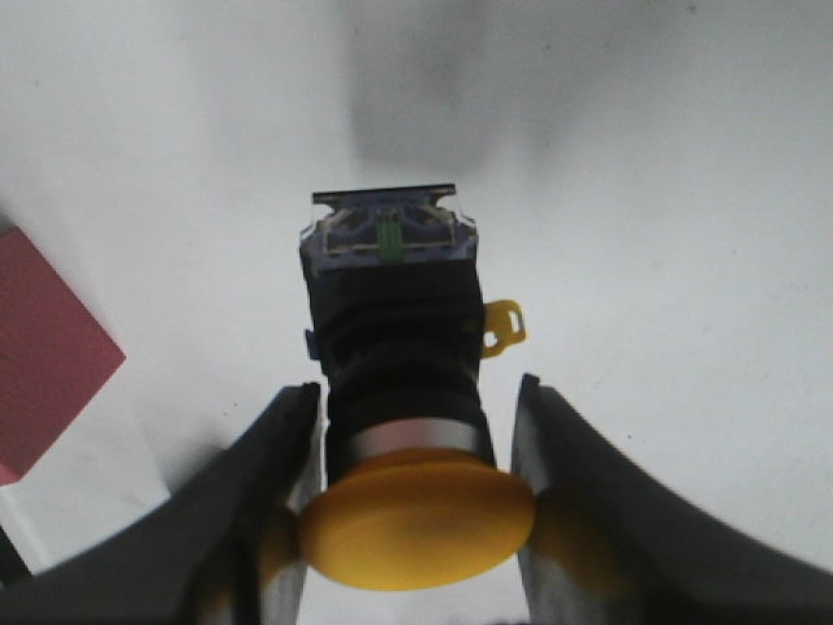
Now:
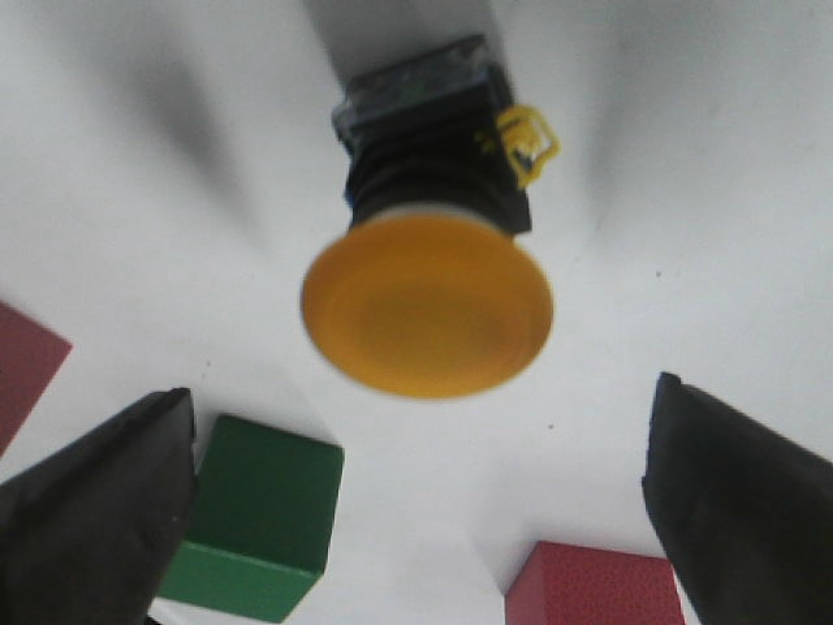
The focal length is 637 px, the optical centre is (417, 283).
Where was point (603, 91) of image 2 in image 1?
[619, 304]
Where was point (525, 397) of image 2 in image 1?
hidden
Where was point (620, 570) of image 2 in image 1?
out of view
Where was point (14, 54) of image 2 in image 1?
[197, 151]
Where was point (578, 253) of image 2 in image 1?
hidden
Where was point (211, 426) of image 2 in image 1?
[211, 461]
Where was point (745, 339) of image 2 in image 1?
hidden
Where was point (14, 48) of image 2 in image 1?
[199, 148]
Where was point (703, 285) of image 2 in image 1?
[653, 459]
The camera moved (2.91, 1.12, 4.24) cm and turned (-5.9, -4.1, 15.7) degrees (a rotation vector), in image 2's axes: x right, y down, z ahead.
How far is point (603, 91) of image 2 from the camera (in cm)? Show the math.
In image 1: (619, 304)
Lens distortion: small
Without the rotation = (619, 304) rotated by (5.9, 4.1, -15.7) degrees = (660, 175)
Parallax in y = 175 - 91 = 84 px
Pixels from centre = 175 - 283 = -108 px
Depth = (focal length · move down - pixels from centre · move ahead) / parallax = (637 · 1.12 - (-108) · 4.24) / 84 = (713.44 - (-457.92)) / 84 = 1171.36 / 84 = 13.9 cm
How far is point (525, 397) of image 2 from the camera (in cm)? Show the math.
In image 1: hidden, so can't triangulate
Estimated depth ≈ 21.1 cm
